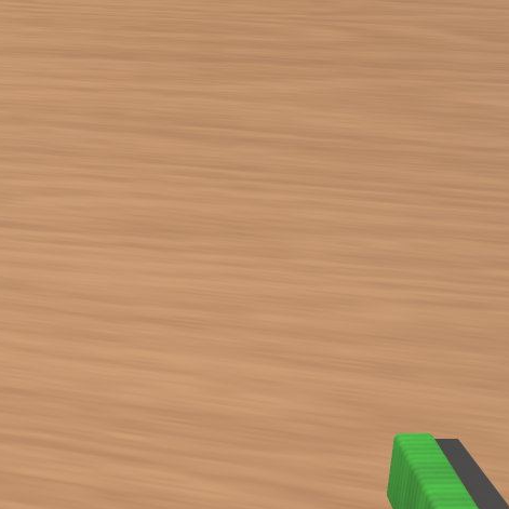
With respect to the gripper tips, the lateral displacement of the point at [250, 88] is 34 mm to the right.
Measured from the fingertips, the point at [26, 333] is 69 mm away.
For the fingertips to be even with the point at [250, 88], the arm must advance 139 mm.
